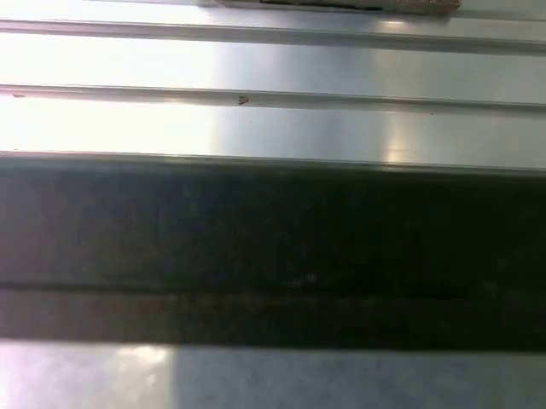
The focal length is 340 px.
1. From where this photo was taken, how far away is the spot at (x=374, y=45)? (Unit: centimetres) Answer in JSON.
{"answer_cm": 20.4}
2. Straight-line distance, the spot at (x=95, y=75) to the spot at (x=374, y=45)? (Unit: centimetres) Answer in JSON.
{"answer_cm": 16.8}
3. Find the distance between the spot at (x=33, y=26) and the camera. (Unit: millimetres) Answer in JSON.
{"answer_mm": 201}
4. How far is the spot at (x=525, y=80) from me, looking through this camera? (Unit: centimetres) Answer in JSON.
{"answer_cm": 20.1}
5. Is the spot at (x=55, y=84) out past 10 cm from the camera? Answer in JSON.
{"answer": true}
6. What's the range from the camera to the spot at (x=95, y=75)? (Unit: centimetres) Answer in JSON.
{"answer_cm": 19.8}
